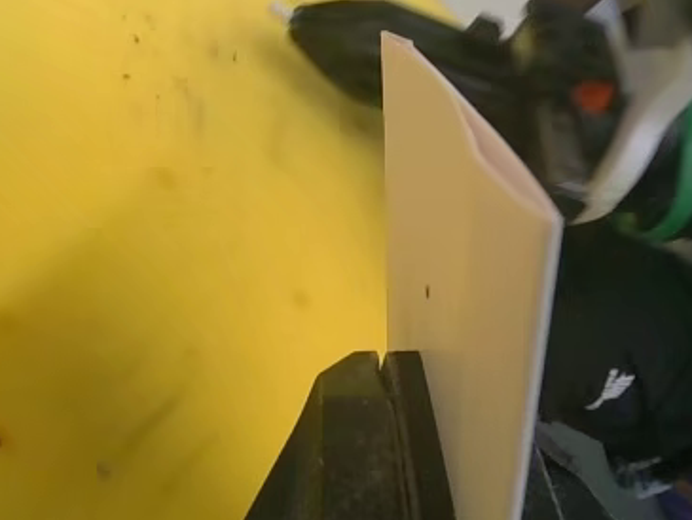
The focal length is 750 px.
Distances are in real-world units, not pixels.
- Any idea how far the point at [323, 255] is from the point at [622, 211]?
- Approximately 117 mm.
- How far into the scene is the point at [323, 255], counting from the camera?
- About 220 mm from the camera.
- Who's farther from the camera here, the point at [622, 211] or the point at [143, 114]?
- I'd go with the point at [622, 211].
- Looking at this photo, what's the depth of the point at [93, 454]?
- 137 mm from the camera.
